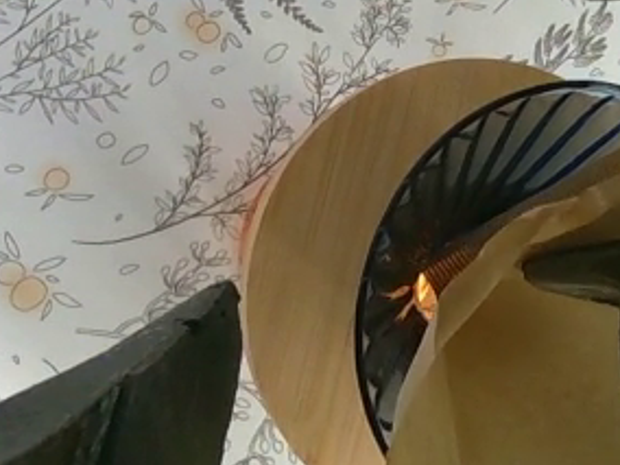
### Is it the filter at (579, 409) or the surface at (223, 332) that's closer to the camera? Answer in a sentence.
Between the filter at (579, 409) and the surface at (223, 332), the one closer to the camera is the surface at (223, 332).

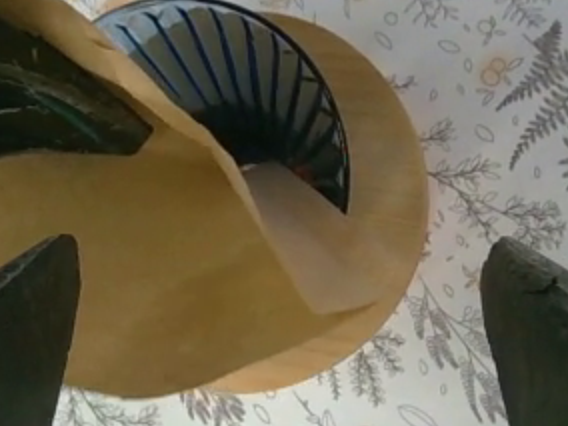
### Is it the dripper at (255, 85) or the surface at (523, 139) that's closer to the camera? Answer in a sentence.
Between the dripper at (255, 85) and the surface at (523, 139), the one closer to the camera is the dripper at (255, 85).

